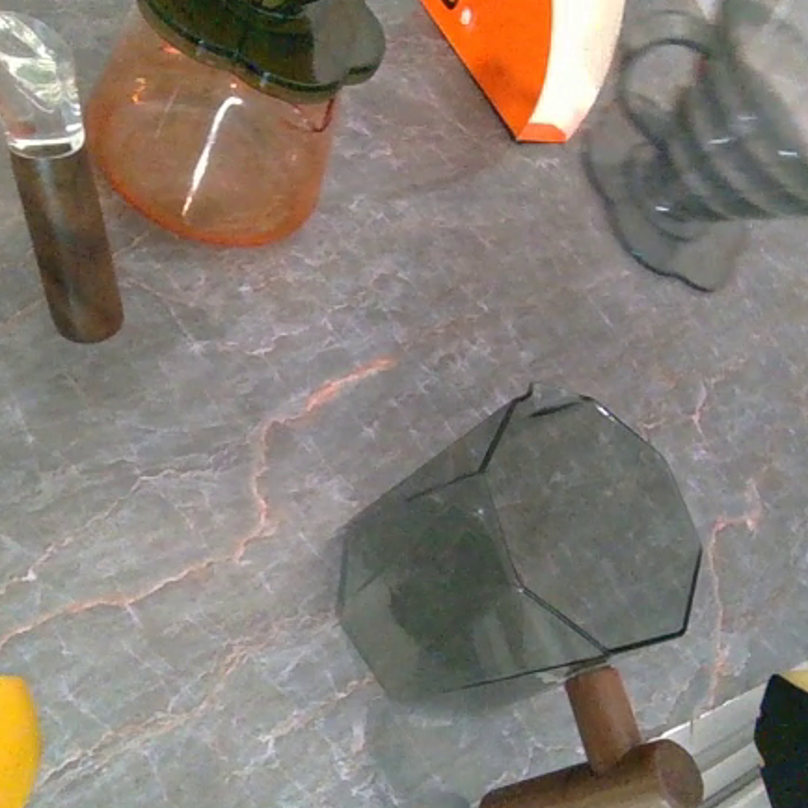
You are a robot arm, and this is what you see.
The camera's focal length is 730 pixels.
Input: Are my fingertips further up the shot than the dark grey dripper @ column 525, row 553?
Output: No.
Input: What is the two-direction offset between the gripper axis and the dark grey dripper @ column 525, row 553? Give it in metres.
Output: Go 0.035 meters to the right and 0.040 meters down.
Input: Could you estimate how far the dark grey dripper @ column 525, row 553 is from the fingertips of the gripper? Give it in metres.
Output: Around 0.109 meters, I'd say.
